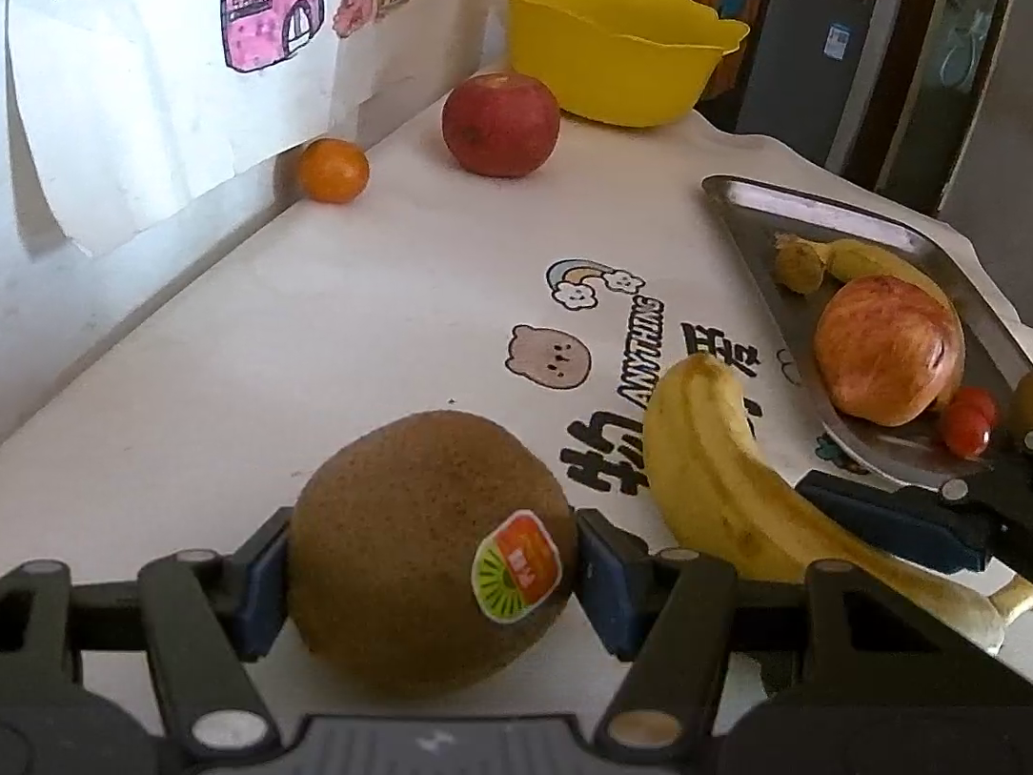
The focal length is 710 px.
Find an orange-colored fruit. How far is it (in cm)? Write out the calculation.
Pixel: (333, 167)
Endpoints: (298, 164), (367, 178)
Size in the image = √((367 - 298)² + (178 - 164)²) = 70 px
Real size ≈ 3.3 cm
Distance = focal length × real size / size in the image = 710 × 3.3 / 70 = 33.5 cm
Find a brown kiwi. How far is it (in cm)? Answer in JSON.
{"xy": [391, 528], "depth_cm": 12.1}
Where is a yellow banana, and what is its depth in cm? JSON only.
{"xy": [724, 502], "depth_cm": 16.3}
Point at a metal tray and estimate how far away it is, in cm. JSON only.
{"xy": [756, 210], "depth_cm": 45.2}
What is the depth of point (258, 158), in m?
0.275
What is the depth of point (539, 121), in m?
0.392
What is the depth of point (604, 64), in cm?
48.8
